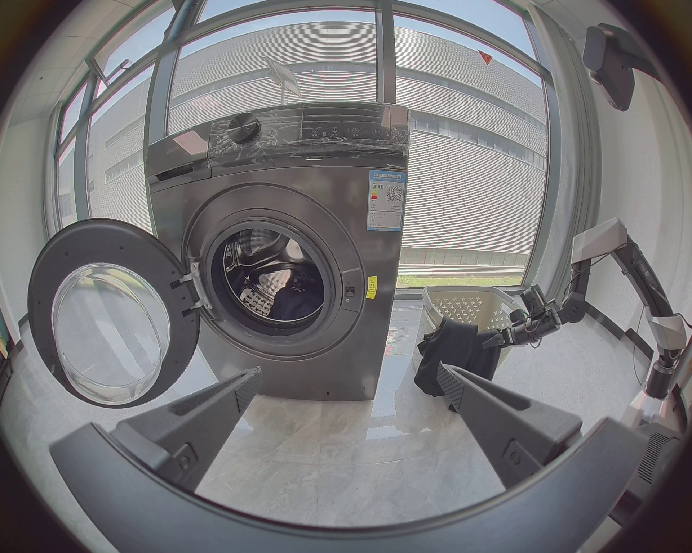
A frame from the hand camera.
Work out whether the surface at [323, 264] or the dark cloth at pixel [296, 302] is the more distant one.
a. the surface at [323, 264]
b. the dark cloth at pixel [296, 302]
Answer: b.
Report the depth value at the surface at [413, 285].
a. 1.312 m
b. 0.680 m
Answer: a.
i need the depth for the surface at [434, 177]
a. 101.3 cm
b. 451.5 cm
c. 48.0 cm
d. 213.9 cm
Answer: a.
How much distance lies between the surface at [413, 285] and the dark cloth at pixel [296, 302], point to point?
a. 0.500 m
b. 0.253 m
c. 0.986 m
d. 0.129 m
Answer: c.
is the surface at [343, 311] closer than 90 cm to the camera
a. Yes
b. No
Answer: a.
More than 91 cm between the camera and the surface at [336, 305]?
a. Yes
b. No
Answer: b.
